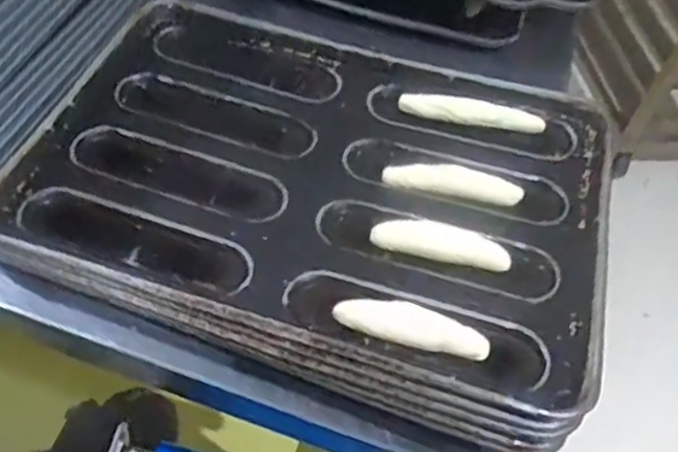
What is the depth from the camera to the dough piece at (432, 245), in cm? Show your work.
Opposite edges: (370, 231), (511, 259)
Actual size across the view ≈ 12.6 cm
Size in the image = √((511 - 370)² + (259 - 231)²) = 144 px
Focal length ≈ 740 px
Depth = focal length × actual size / size in the image = 740 × 12.6 / 144 = 64.8 cm
